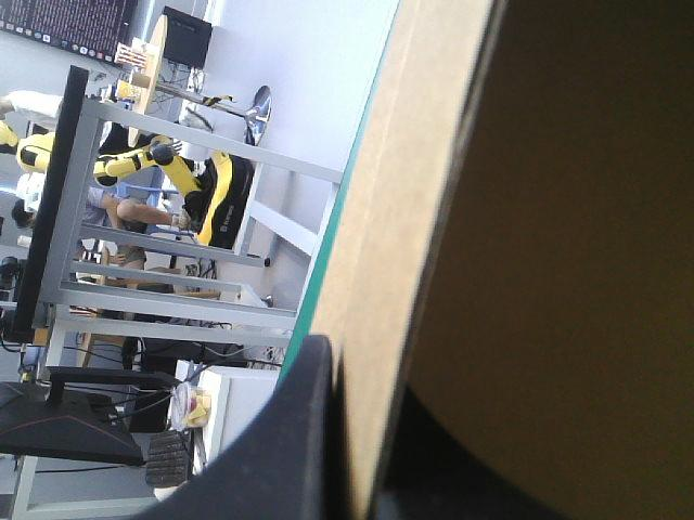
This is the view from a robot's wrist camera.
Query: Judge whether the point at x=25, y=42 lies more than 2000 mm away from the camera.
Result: yes
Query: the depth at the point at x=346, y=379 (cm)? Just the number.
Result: 9
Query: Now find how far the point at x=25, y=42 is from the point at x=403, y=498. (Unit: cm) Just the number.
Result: 430
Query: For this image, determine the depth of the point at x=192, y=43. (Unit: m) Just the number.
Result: 3.59
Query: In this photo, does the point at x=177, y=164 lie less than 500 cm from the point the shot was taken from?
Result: yes
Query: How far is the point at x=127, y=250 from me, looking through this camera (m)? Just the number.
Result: 2.43
